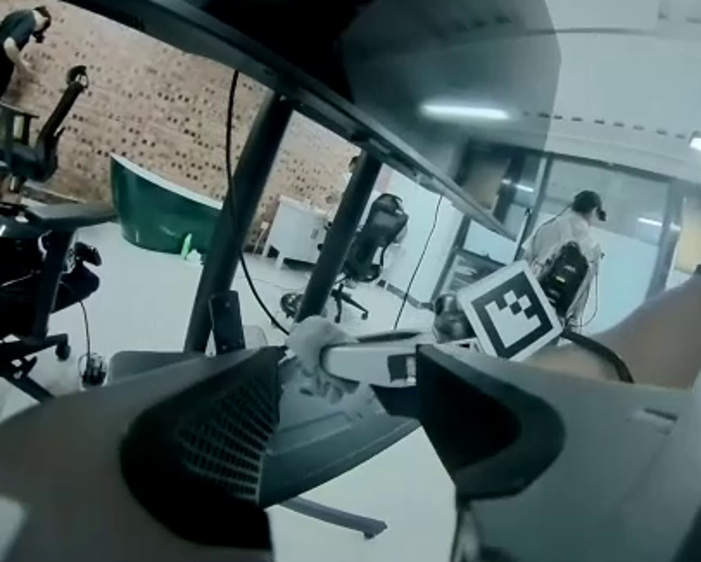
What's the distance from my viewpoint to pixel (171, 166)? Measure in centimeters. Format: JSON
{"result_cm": 218.3}

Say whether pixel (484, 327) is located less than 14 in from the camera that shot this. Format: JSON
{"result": true}

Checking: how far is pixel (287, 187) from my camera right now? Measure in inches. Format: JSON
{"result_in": 123.6}

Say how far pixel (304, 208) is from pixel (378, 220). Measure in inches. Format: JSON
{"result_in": 47.8}

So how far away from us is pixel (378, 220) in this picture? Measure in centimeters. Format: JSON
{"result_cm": 218.8}

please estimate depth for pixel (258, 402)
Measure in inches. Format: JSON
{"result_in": 3.4}

